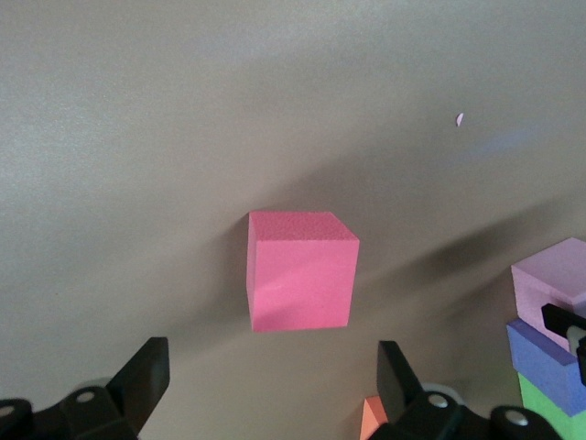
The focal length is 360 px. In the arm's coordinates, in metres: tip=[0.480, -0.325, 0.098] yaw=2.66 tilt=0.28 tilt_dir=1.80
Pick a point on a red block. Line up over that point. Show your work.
Red block: at (301, 280)
Spot straight below the gripper: (263, 306)
Gap right in the image ≈ 0.023 m
Gap up in the image ≈ 0.015 m
Image right, in the arm's axes = (cos(yaw), sin(yaw)) = (cos(2.66), sin(2.66)) = (-0.886, 0.463)
Image up, in the arm's axes = (-sin(yaw), cos(yaw)) = (-0.463, -0.886)
Move = gap right × image right + gap up × image up = 0.023 × (-0.886, 0.463) + 0.015 × (-0.463, -0.886) = (-0.027, -0.003) m
Target = tip + move = (0.480, -0.325) + (-0.027, -0.003) = (0.453, -0.328) m
Distance to move = √((-0.027)² + (-0.003)²) = 0.027 m
Lined up before the move (within 0.02 m)? 0.027 ≥ 0.02, so no
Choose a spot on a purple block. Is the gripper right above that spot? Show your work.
Purple block: at (545, 362)
Spot straight below the gripper: (263, 306)
Gap right in the image ≈ 0.243 m
Gap up in the image ≈ -0.101 m
Image right, in the arm's axes = (cos(yaw), sin(yaw)) = (cos(2.66), sin(2.66)) = (-0.886, 0.463)
Image up, in the arm's axes = (-sin(yaw), cos(yaw)) = (-0.463, -0.886)
Move = gap right × image right + gap up × image up = 0.243 × (-0.886, 0.463) + (-0.101) × (-0.463, -0.886) = (-0.169, 0.202) m
Target = tip + move = (0.480, -0.325) + (-0.169, 0.202) = (0.311, -0.123) m
Distance to move = √((-0.169)² + 0.202²) = 0.263 m
Lined up (within 0.02 m)? 0.263 ≥ 0.02, so no
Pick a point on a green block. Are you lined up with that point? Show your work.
Green block: at (550, 404)
Spot straight below the gripper: (263, 306)
Gap right in the image ≈ 0.268 m
Gap up in the image ≈ -0.157 m
Image right, in the arm's axes = (cos(yaw), sin(yaw)) = (cos(2.66), sin(2.66)) = (-0.886, 0.463)
Image up, in the arm's axes = (-sin(yaw), cos(yaw)) = (-0.463, -0.886)
Move = gap right × image right + gap up × image up = 0.268 × (-0.886, 0.463) + (-0.157) × (-0.463, -0.886) = (-0.165, 0.263) m
Target = tip + move = (0.480, -0.325) + (-0.165, 0.263) = (0.315, -0.062) m
Distance to move = √((-0.165)² + 0.263²) = 0.310 m
Lined up (within 0.02 m)? 0.310 ≥ 0.02, so no
